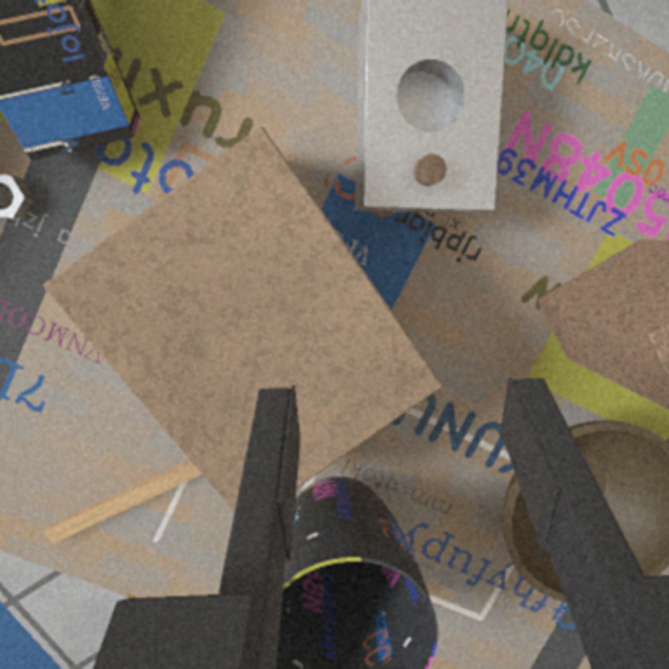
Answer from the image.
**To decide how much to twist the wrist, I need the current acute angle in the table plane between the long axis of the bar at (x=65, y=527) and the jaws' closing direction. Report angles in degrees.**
About 22°.

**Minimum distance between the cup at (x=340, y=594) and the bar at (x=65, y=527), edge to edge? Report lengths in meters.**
About 0.037m.

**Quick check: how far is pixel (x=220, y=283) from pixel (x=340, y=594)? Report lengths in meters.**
About 0.191m.

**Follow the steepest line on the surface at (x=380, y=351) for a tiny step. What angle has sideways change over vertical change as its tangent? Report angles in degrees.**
About 90°.

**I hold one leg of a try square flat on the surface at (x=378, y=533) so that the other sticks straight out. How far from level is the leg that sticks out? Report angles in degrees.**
About 2°.

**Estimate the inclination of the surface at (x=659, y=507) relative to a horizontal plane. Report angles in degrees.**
About 58°.

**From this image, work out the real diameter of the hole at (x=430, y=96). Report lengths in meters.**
About 0.030m.

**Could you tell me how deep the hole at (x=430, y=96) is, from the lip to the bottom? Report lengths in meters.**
About 0.020m.

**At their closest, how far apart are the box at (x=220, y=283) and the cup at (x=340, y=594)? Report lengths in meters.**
About 0.024m.

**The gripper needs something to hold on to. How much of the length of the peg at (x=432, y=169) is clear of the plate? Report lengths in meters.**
About 0.009m.

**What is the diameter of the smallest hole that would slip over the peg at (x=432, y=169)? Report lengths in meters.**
About 0.013m.

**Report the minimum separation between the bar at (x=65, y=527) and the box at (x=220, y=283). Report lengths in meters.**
About 0.006m.

